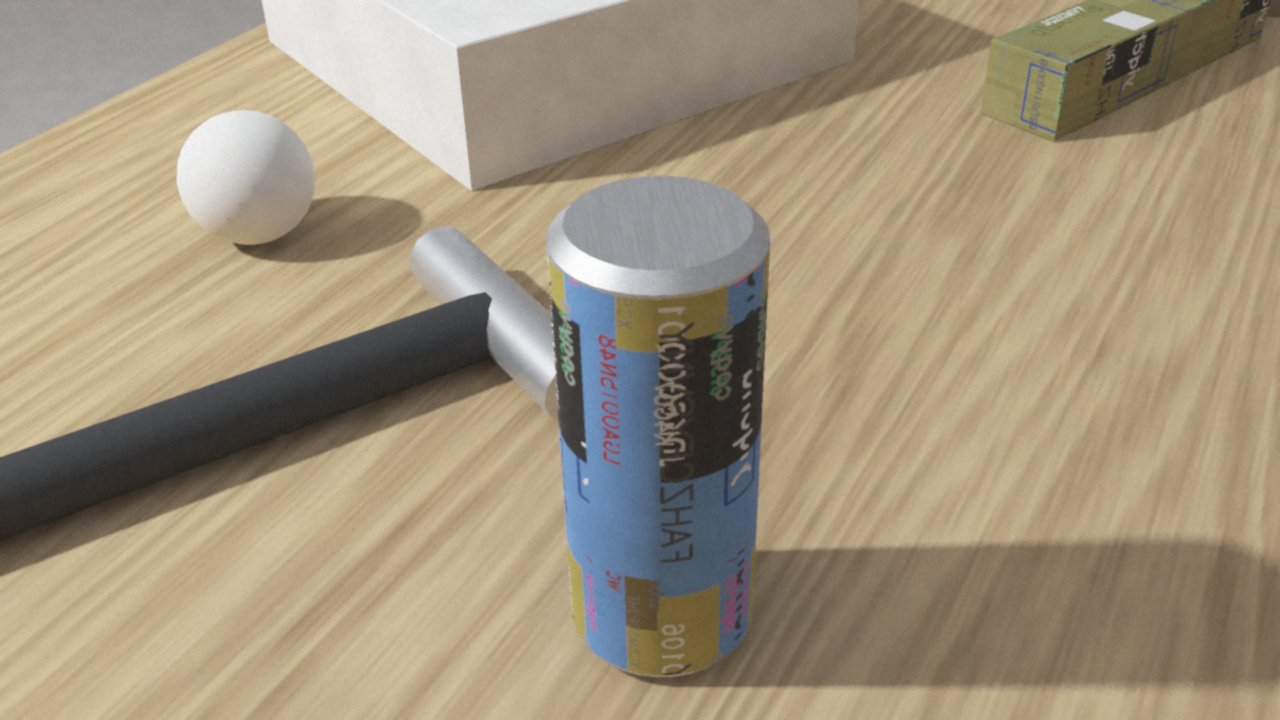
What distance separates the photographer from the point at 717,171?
2.004 feet

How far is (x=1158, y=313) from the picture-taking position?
0.507 metres

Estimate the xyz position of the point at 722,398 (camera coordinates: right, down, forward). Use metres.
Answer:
(0.020, 0.009, 0.307)

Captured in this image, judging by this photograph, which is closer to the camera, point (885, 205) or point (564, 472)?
point (564, 472)

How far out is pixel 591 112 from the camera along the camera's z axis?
61.9cm

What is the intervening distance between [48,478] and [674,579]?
0.208m

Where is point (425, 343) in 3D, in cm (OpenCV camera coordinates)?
(-7.7, -0.6, 46.2)

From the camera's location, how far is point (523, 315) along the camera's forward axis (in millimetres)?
466

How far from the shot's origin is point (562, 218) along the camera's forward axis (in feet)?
1.002

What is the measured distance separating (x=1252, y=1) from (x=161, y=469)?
0.610 metres

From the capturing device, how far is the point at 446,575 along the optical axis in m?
0.397

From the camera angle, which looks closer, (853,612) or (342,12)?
(853,612)

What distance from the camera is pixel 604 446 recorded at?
1.031ft

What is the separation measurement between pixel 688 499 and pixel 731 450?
0.016 meters

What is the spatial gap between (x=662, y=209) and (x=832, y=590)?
143 mm

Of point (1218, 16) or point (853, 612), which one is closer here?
point (853, 612)

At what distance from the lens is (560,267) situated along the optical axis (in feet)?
0.967
